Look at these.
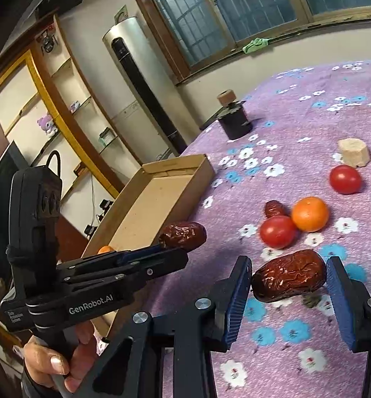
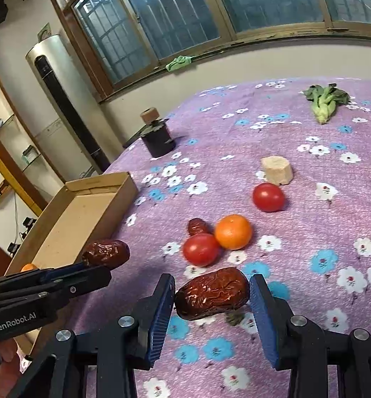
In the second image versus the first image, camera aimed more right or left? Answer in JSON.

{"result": "right"}

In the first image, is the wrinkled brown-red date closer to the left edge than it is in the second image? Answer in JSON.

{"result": "no"}

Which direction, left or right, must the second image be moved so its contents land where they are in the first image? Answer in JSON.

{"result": "right"}

